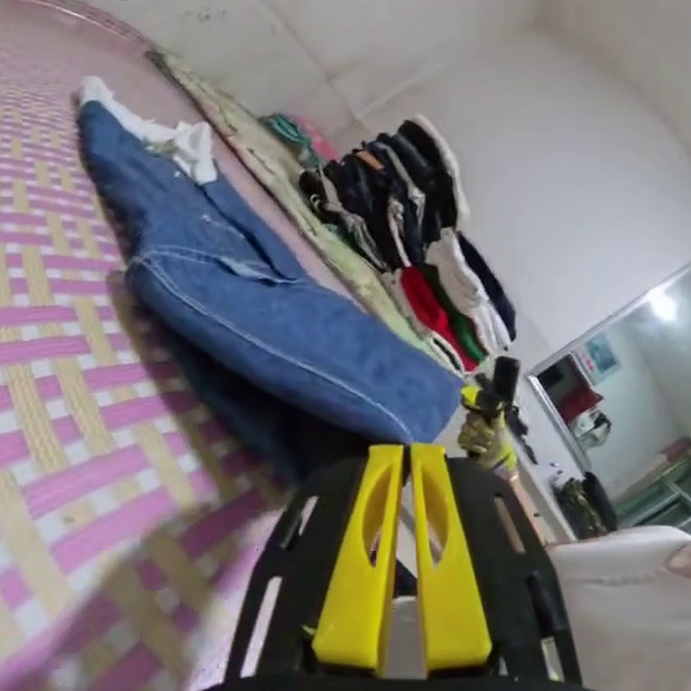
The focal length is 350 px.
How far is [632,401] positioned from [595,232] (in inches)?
120.36

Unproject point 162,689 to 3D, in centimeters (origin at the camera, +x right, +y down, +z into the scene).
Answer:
(-8.9, 13.0, 8.7)

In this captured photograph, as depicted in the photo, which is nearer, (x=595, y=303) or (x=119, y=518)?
(x=119, y=518)

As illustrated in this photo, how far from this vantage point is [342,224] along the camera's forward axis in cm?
112.8

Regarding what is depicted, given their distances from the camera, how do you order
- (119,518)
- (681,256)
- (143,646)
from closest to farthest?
(143,646)
(119,518)
(681,256)

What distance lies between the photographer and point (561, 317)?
2035 mm

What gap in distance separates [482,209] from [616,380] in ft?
10.715

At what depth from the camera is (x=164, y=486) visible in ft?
0.567

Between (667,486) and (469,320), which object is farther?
(667,486)

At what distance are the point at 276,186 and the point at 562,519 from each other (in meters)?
2.079

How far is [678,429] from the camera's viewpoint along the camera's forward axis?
3.232 metres

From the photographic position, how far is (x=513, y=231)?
83.84 inches

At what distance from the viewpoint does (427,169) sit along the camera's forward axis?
42.96 inches

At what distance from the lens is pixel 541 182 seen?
6.727 ft

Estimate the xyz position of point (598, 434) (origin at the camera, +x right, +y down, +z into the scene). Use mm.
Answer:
(3427, 1048, 3773)

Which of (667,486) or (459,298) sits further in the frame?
(667,486)

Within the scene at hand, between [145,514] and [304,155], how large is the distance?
2311 millimetres

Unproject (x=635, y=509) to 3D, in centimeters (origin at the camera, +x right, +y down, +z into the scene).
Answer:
(387.5, 199.9, 316.9)

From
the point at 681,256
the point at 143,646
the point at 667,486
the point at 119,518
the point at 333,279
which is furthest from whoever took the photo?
the point at 667,486

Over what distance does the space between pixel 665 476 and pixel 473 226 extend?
436.8 cm

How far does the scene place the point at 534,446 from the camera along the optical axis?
200.7 cm

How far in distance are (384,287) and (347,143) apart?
1959mm

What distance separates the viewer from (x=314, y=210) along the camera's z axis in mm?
1122
